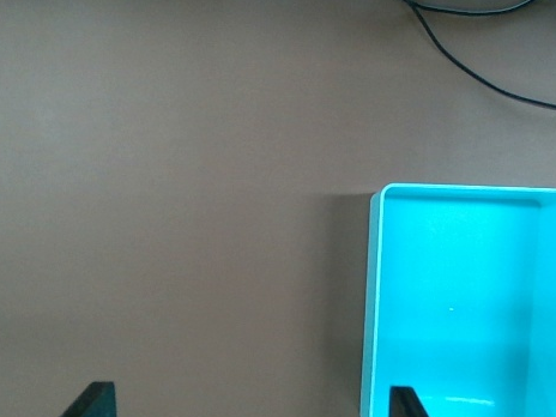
direct distance point (x=189, y=215)–point (x=92, y=229) (millimetres)	124
point (x=92, y=229) distance to camera (millimetres)	587
measured depth of point (x=120, y=264) (millimetres)	589
